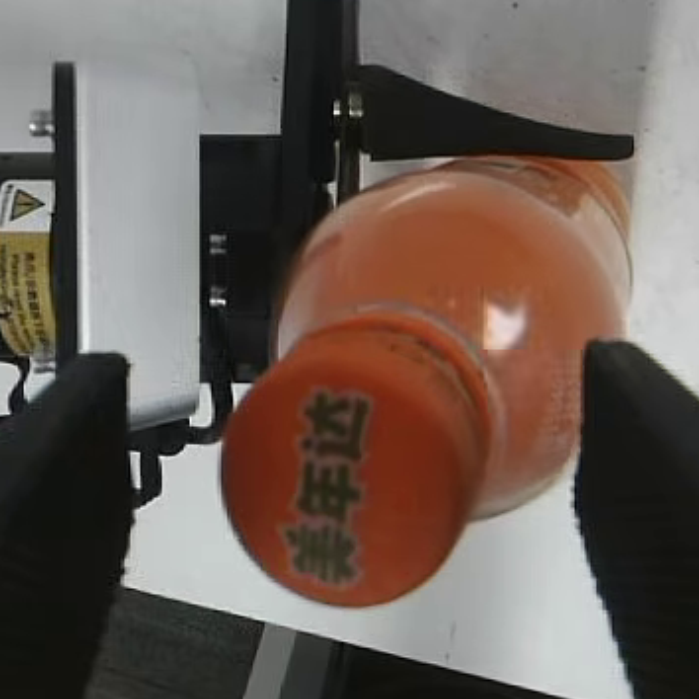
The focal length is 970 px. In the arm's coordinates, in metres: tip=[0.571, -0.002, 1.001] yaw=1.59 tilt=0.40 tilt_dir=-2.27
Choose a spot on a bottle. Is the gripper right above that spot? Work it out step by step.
Bottle: at (500, 285)
Where the gripper would land: (356, 422)
Error right in the picture ~ 0.013 m
Error up in the picture ~ 0.011 m
Picture right, in the arm's axes = (cos(yaw), sin(yaw)) = (cos(1.59), sin(1.59)) = (-0.019, 1.000)
Picture up, in the arm's axes = (-sin(yaw), cos(yaw)) = (-1.000, -0.019)
Move = error right * picture right + error up * picture up = 0.013 * (-0.019, 1.000) + 0.011 * (-1.000, -0.019) = (-0.011, 0.013) m
New position = tip + move = (0.571, -0.002) + (-0.011, 0.013) = (0.560, 0.011) m
Distance to move = sqrt((-0.011)**2 + 0.013**2) = 0.017 m
Lined up (within 0.02 m)? 0.017 < 0.02, so yes
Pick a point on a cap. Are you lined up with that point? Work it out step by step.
Cap: at (354, 482)
Where the gripper would land: (356, 422)
Error right in the picture ~ 0.004 m
Error up in the picture ~ -0.001 m
Picture right, in the arm's axes = (cos(yaw), sin(yaw)) = (cos(1.59), sin(1.59)) = (-0.019, 1.000)
Picture up, in the arm's axes = (-sin(yaw), cos(yaw)) = (-1.000, -0.019)
Move = error right * picture right + error up * picture up = 0.004 * (-0.019, 1.000) + (-0.001) * (-1.000, -0.019) = (0.001, 0.004) m
New position = tip + move = (0.571, -0.002) + (0.001, 0.004) = (0.572, 0.002) m
Distance to move = sqrt(0.001**2 + 0.004**2) = 0.004 m
Lined up (within 0.02 m)? 0.004 < 0.02, so yes
